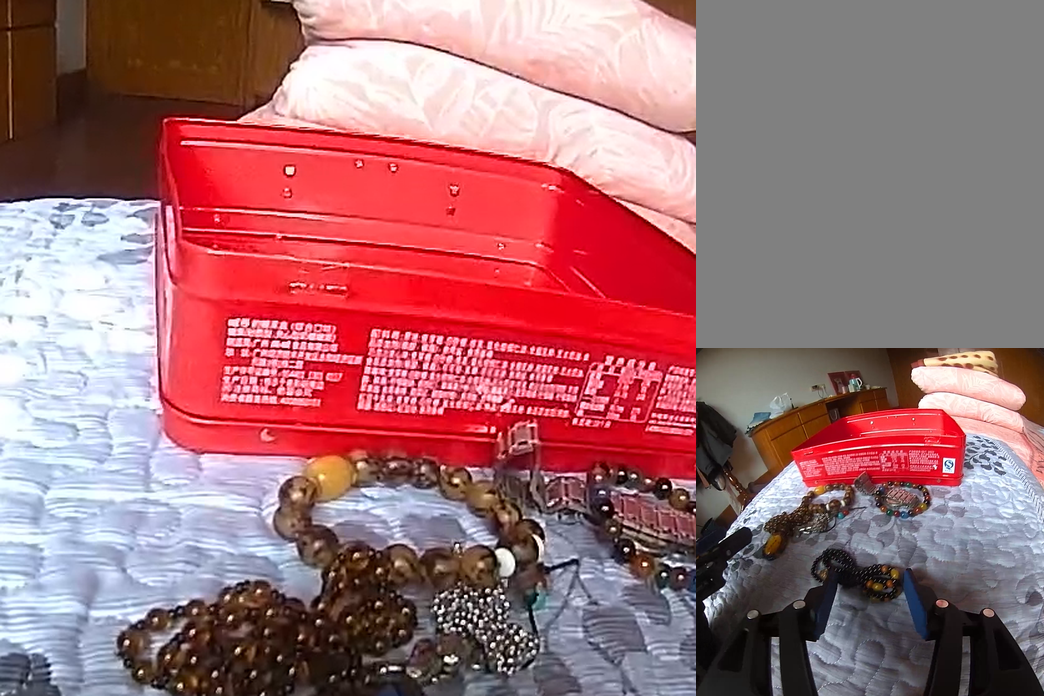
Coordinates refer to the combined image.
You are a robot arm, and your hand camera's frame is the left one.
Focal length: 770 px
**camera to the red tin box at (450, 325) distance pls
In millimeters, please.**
236

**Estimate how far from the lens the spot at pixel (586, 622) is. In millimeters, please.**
206

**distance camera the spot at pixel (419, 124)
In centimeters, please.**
102.3

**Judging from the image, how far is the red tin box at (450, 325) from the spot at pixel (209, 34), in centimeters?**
393.0

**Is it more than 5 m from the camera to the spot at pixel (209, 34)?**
No

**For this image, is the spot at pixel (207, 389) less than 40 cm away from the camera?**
Yes

